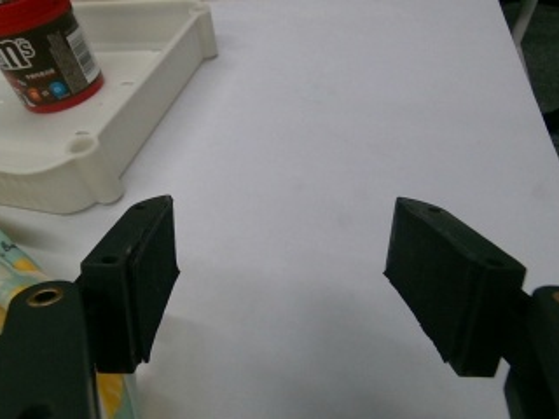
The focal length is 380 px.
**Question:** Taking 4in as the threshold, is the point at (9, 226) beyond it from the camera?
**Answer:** yes

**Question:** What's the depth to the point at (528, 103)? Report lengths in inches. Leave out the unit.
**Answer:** 9.0

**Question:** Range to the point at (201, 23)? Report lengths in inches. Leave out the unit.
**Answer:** 10.8

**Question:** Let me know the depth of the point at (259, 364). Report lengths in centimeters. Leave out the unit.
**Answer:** 14.2

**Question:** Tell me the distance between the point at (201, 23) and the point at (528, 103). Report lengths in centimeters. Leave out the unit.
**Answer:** 21.9

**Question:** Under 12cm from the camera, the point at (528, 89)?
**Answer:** no

